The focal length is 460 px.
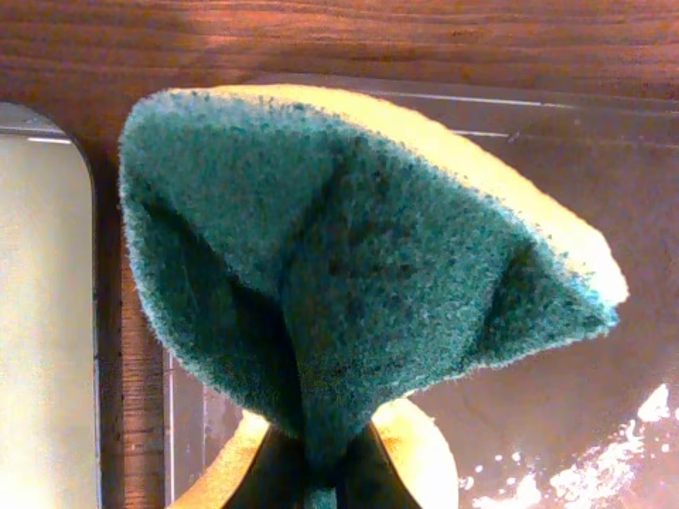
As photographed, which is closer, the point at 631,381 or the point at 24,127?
the point at 24,127

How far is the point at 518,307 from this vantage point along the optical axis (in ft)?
0.217

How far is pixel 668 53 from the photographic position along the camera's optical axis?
0.190 meters

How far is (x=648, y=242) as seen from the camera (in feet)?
0.660

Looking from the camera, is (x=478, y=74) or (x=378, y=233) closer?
(x=378, y=233)

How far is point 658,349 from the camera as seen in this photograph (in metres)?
0.210

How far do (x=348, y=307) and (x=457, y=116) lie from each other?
0.137 metres

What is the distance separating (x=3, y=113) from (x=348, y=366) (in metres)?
0.165

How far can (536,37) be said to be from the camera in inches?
7.25

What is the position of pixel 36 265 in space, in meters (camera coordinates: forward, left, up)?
(0.176, 0.119, -0.004)

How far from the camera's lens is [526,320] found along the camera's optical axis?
0.066 meters

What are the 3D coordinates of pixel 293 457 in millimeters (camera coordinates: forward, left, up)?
(67, 7, -30)

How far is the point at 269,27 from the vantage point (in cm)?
17.3

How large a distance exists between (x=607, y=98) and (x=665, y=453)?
0.167 meters

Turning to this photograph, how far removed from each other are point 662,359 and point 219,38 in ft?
0.772

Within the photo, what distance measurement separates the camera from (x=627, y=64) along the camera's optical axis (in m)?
0.189

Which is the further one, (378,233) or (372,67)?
(372,67)

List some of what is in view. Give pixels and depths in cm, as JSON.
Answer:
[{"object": "sponge", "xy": [354, 269], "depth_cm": 6.6}]
